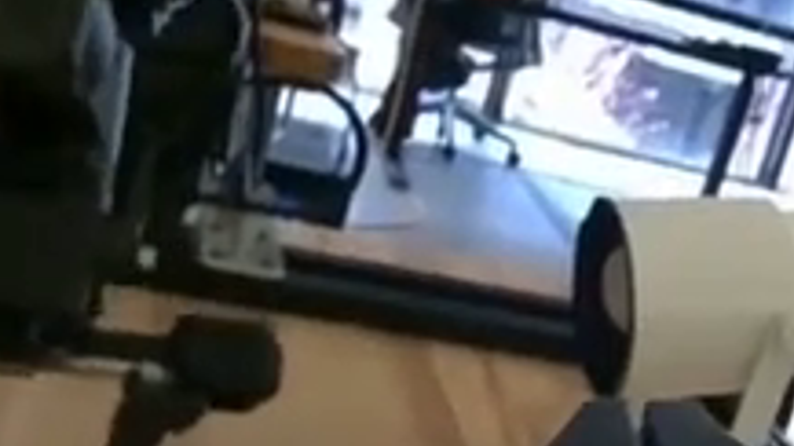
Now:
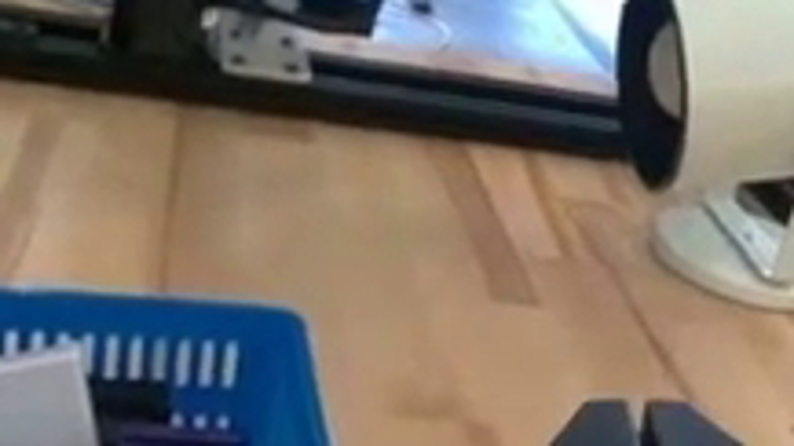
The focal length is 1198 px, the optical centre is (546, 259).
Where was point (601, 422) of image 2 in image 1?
on the gripper
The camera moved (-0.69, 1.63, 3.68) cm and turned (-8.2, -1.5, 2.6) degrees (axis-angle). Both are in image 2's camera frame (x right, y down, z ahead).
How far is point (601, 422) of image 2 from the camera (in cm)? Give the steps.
Same point in image 1: it moves with the camera, so can't triangulate
Estimated depth ≈ 9.9 cm
